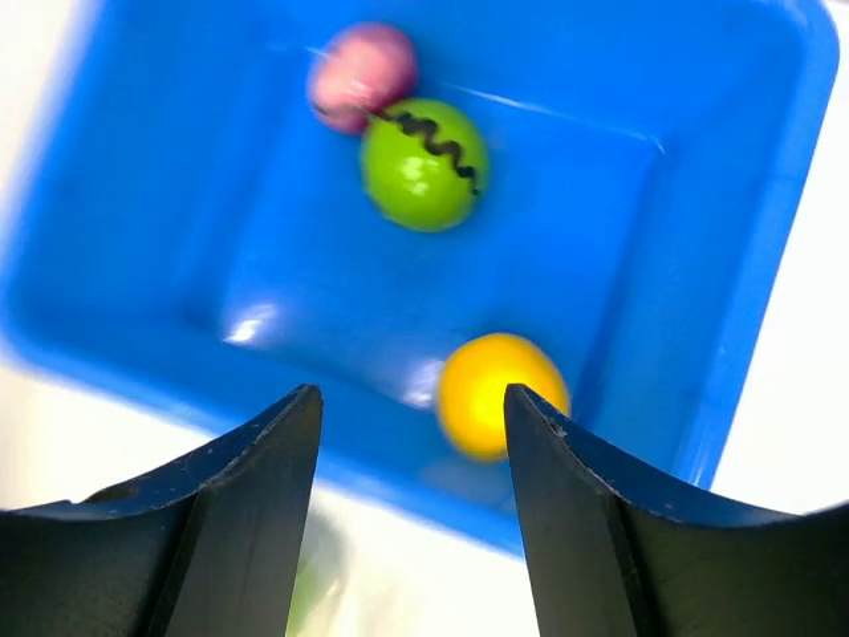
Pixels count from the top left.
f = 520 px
1. How far do I need to slide sideways to line up with the green striped fruit at x=425, y=165?
0.5 centimeters right.
2. Side of the purple-pink fruit at x=361, y=73 with respect to the end effector: left or right?
Looks like left.
3. I want to know how far the green striped fruit at x=425, y=165 is from the camera.
It's about 30.4 centimeters away.
